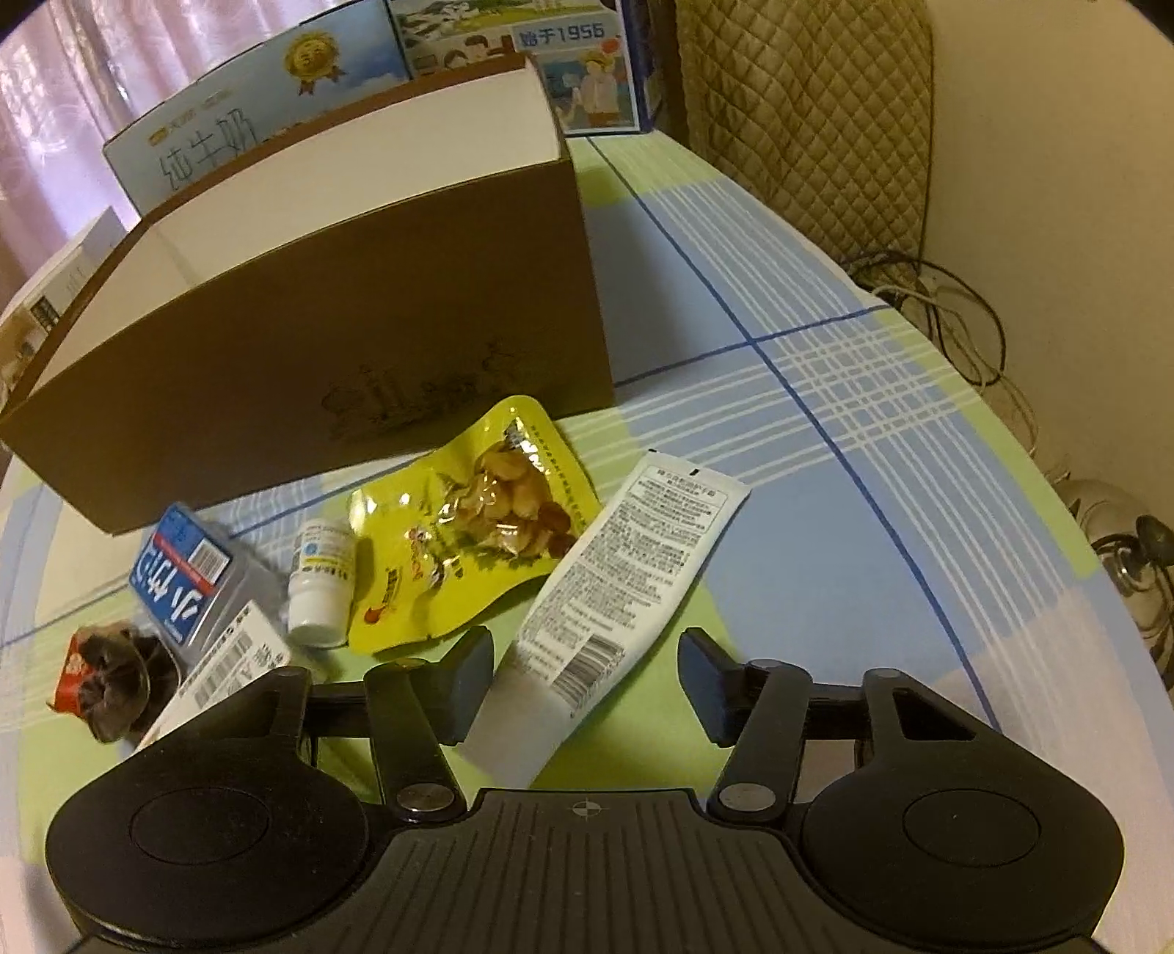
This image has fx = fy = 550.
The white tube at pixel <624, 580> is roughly 41 mm across.
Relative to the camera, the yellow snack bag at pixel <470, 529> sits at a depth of 203 mm.
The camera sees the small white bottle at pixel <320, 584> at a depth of 190 mm.
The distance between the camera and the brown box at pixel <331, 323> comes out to 180 mm.
